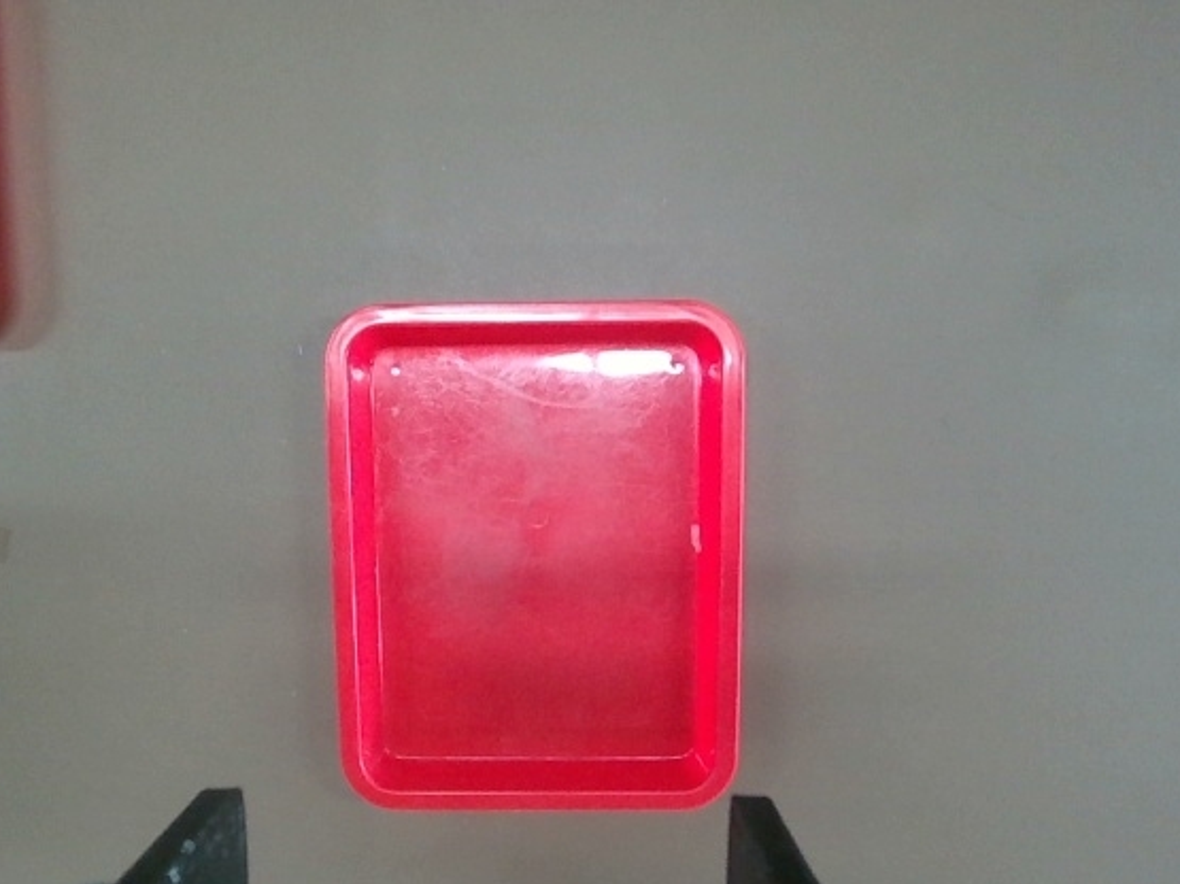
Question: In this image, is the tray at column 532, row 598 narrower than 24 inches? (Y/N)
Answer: Y.

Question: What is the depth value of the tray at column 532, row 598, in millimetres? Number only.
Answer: 564

